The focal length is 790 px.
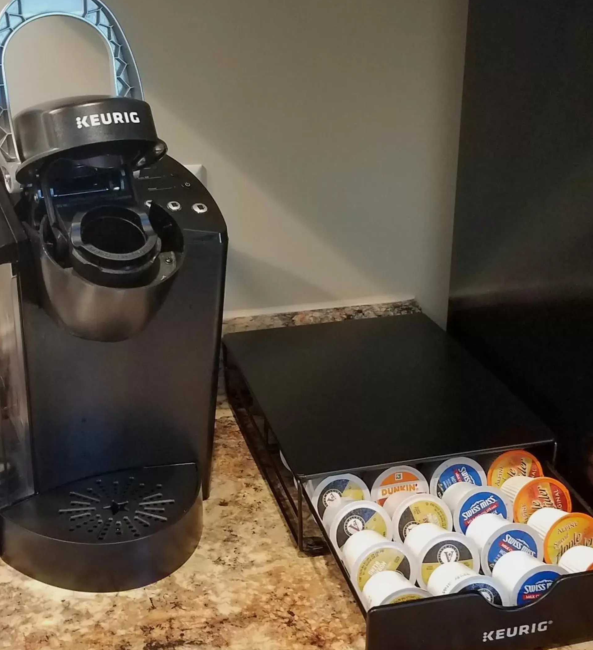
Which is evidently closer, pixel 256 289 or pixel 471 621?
pixel 471 621

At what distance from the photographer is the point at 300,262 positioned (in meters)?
1.00

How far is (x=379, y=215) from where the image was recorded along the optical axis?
101 cm

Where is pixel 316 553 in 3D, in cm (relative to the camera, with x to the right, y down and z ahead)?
(2, 20, 70)

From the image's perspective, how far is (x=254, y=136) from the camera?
929 mm

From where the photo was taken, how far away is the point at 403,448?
0.73m

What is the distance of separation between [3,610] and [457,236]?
2.10ft

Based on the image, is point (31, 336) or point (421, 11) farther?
point (421, 11)

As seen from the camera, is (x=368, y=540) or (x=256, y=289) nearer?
(x=368, y=540)

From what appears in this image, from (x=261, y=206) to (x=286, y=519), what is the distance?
15.3 inches

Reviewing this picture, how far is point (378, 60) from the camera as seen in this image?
0.94m

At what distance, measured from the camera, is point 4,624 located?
2.05 feet

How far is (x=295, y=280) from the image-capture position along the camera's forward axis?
101 centimetres

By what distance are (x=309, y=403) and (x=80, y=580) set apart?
11.1 inches

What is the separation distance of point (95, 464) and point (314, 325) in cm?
38

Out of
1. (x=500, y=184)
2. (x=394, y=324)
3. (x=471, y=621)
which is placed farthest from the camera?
(x=394, y=324)

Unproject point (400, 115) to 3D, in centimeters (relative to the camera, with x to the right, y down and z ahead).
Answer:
(13, -25, 97)

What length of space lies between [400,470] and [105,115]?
0.41 m

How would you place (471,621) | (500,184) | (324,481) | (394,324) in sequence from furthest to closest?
(394,324) → (500,184) → (324,481) → (471,621)

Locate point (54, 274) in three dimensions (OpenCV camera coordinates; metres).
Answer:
(-0.17, -0.04, 0.56)

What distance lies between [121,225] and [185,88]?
365 millimetres

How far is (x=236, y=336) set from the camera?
3.13 ft

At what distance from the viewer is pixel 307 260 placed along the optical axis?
100cm
